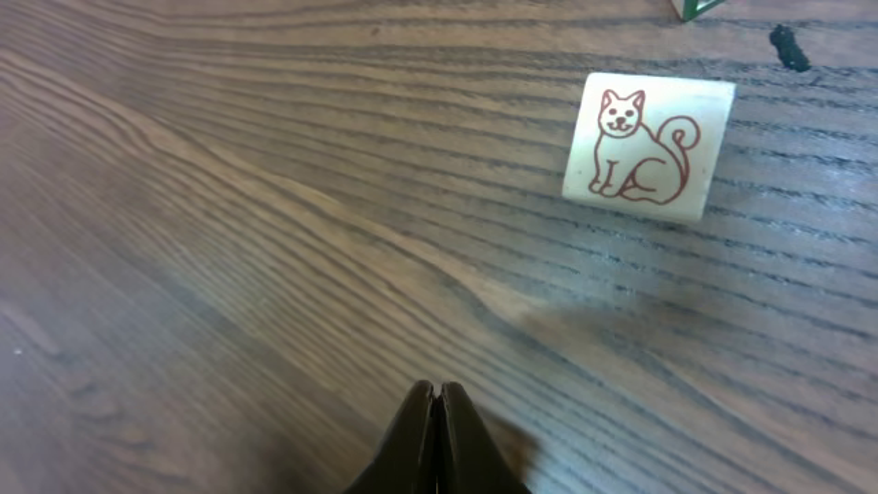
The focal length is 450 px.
Depth of the cat block from the viewer in cm? Just the number. Answer: 9.6
For a 2cm opening, is the cat block narrow enough? Reply YES or NO. Answer: NO
